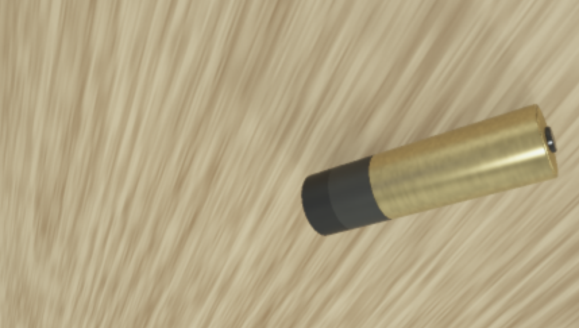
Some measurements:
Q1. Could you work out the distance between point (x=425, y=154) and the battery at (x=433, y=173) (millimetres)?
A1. Roughly 5 millimeters

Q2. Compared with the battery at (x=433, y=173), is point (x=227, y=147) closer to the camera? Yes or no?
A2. No

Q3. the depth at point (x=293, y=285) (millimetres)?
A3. Roughly 186 millimeters

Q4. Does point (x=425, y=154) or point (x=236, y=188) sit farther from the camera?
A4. Point (x=236, y=188)

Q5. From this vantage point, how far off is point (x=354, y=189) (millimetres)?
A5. Roughly 136 millimeters

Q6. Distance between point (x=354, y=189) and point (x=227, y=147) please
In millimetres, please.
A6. Roughly 49 millimeters

